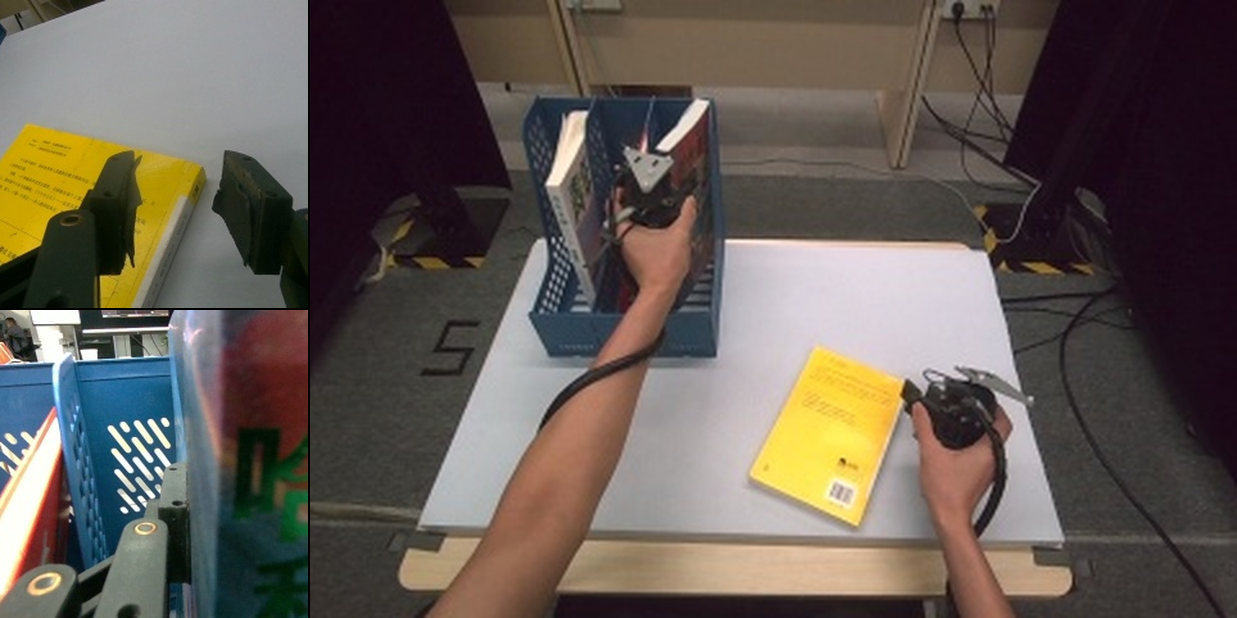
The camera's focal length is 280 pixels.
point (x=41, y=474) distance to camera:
0.107m.
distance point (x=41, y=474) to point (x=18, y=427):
0.124m.
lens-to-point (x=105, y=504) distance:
0.253m.
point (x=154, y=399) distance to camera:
0.217m.
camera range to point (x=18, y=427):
0.214m.
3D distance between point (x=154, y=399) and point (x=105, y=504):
0.102m.
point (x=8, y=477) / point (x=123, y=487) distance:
0.088m.
